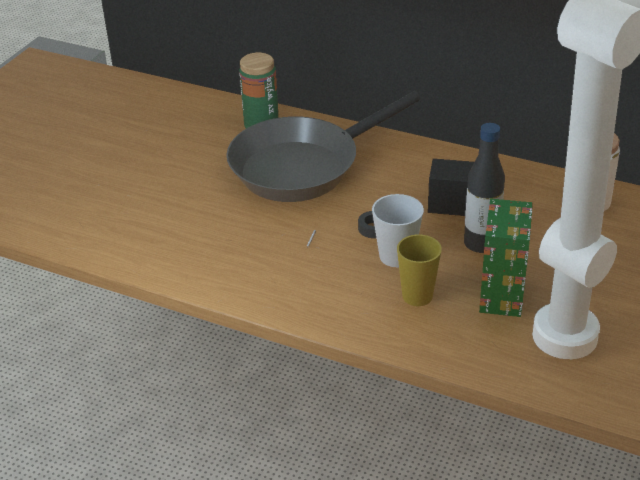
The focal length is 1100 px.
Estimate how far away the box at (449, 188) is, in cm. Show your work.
Actual size ~ 9.5 cm
Opposite edges: (447, 214), (452, 160)
Size in pixels = sqrt((452 - 447)**2 + (214 - 160)**2) = 54 px
Depth = focal length * actual size / size in pixels = 1100 * 9.5 / 54 = 193.5 cm
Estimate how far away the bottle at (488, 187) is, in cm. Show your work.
Actual size ~ 5.8 cm
Opposite edges: (467, 186), (503, 189)
Size in pixels = sqrt((503 - 467)**2 + (189 - 186)**2) = 36 px
Depth = focal length * actual size / size in pixels = 1100 * 5.8 / 36 = 177.2 cm
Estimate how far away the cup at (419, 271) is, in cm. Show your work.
Actual size ~ 11.1 cm
Opposite edges: (419, 235), (419, 305)
Size in pixels = 305 - 235 = 70 px
Depth = focal length * actual size / size in pixels = 1100 * 11.1 / 70 = 174.4 cm
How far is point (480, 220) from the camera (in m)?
1.807
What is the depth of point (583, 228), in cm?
150.9
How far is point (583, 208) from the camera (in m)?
1.487
